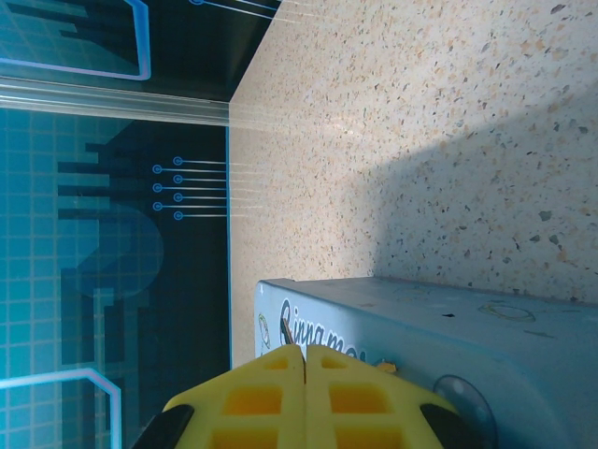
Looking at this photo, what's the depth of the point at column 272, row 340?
~16.9 centimetres

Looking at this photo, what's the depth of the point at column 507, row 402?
~6.1 centimetres

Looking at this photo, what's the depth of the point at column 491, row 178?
~14.8 centimetres

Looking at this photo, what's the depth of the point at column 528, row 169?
~13.3 centimetres

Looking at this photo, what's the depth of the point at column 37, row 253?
~64.5 centimetres

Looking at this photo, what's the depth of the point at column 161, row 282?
~71.8 centimetres

